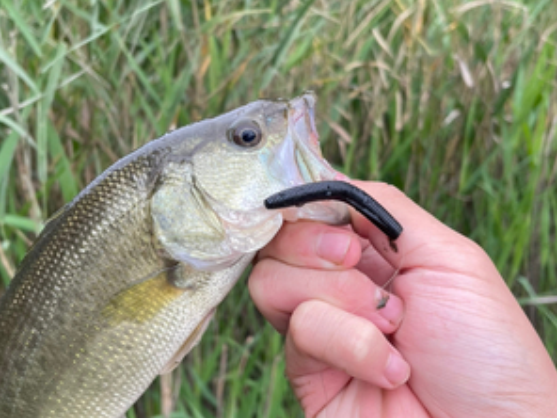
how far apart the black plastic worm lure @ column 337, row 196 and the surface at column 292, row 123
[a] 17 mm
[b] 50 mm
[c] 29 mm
[b] 50 mm
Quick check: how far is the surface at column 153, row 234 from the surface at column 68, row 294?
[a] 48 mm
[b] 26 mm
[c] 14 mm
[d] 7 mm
[a] 48 mm
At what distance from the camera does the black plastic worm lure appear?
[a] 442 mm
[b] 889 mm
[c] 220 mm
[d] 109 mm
[a] 442 mm
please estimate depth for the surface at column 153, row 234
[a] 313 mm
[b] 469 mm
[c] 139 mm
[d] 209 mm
[b] 469 mm
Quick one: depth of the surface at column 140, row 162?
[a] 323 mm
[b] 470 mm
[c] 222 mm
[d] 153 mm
[b] 470 mm
